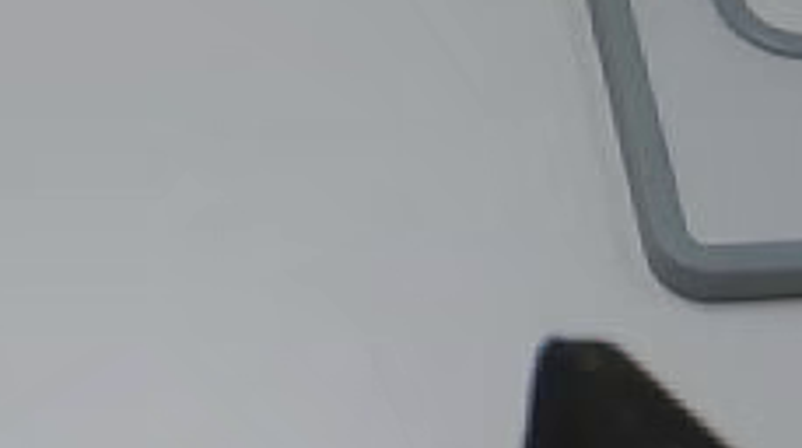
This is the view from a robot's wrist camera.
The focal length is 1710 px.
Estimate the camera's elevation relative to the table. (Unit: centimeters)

The camera is at 34.0 cm.

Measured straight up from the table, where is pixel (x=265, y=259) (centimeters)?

Its height is 0.0 cm.

